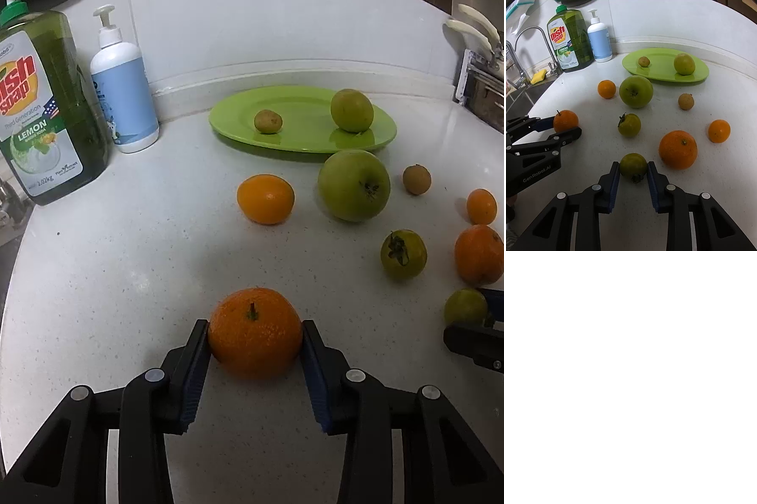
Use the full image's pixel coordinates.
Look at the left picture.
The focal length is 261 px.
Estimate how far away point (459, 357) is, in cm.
10.8
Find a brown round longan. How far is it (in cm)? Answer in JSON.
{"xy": [417, 179], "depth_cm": 17.9}
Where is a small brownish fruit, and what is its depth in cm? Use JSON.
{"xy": [268, 121], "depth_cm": 23.7}
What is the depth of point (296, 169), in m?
0.218
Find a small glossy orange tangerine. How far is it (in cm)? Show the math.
Pixel: (266, 198)
Opposite edges: (236, 199), (294, 199)
Size in the image = 294 − 236 = 58 px
True size ≈ 3.8 cm
Depth = focal length × true size ÷ size in the image = 261 × 3.8 ÷ 58 = 17.1 cm
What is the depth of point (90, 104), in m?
0.220
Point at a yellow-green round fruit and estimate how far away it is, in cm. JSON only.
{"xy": [352, 110], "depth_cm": 22.7}
